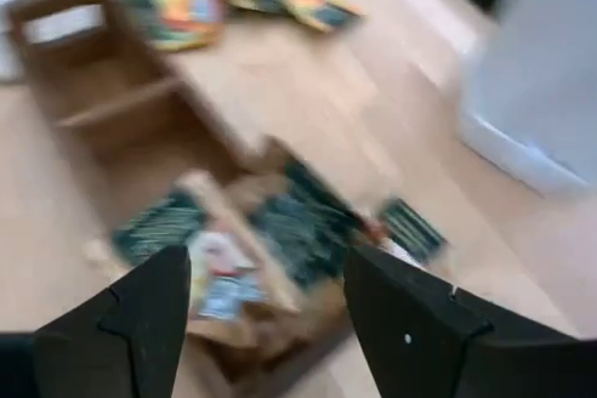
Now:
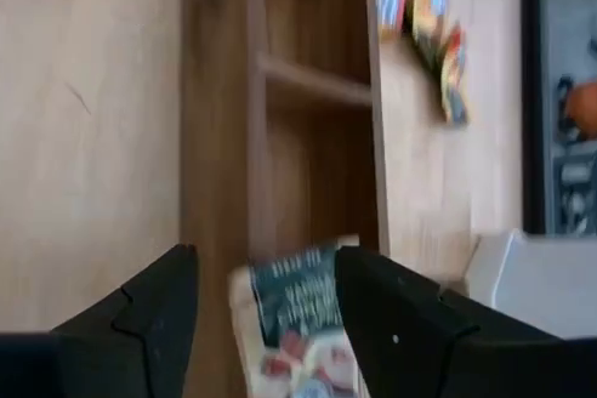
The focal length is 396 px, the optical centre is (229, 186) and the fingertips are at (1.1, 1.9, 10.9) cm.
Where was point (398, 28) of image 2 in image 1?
[224, 15]
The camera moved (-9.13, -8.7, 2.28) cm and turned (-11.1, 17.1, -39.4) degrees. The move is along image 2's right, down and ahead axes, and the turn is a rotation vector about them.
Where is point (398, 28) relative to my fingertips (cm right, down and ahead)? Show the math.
Match in image 1: (224, 15)
Lens distortion: small
With the camera's turn undone = (224, 15) rotated by (11.1, -17.1, 39.4) degrees = (257, -80)
Parallax in x = 257 − 398 = -141 px
Pixels from centre = 257 − 229 = 28 px
Depth = (focal length × move right − pixels from centre × move ahead) / parallax = (396 × (-9.13) − 28 × 2.28) / (-141) = (-3615.48 − 63.84) / (-141) = -3679.32 / (-141) = 26.1 cm
Right of the camera ≈ 11.3 cm
Down from the camera ≈ -10.5 cm
Offset = (right, down, depth) − fingertips = (11.3, -10.5, 26.1) − (1.1, 1.9, 10.9) = (10.2, -12.4, 15.2) cm
Between the fingers? no
